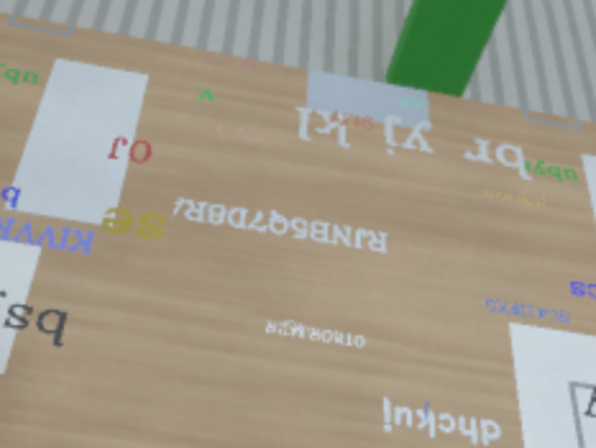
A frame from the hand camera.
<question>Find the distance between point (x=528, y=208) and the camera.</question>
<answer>35.9 centimetres.</answer>
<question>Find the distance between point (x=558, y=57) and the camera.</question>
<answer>176.3 centimetres.</answer>
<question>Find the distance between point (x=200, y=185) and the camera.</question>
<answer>33.2 centimetres.</answer>
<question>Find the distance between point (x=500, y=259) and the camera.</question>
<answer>33.9 centimetres.</answer>
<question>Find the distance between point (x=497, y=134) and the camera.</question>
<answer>38.4 centimetres.</answer>
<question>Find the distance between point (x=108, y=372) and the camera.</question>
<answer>27.6 centimetres.</answer>
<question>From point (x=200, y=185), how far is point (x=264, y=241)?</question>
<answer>3.4 centimetres.</answer>
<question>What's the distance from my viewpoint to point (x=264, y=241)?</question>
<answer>32.1 centimetres.</answer>
